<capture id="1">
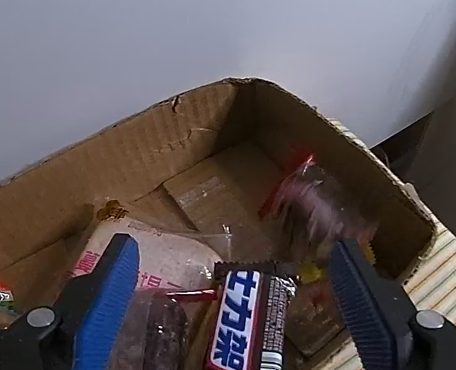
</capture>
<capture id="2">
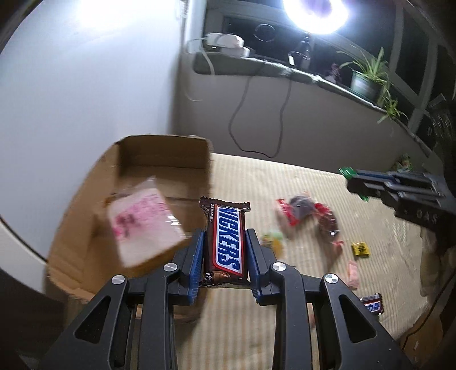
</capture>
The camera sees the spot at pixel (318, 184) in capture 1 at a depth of 223 mm.
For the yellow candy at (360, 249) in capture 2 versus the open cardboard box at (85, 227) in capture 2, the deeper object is the yellow candy.
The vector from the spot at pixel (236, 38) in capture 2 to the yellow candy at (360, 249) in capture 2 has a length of 638 mm.
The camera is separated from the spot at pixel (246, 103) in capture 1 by 262 mm.
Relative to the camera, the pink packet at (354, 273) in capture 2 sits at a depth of 194 mm.
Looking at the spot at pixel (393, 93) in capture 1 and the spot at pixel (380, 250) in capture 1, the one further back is the spot at pixel (393, 93) in capture 1.
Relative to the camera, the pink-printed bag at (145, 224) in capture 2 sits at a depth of 178 mm.
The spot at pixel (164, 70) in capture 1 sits 221 mm from the camera.
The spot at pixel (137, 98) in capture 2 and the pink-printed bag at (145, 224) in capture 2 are 270 mm apart.
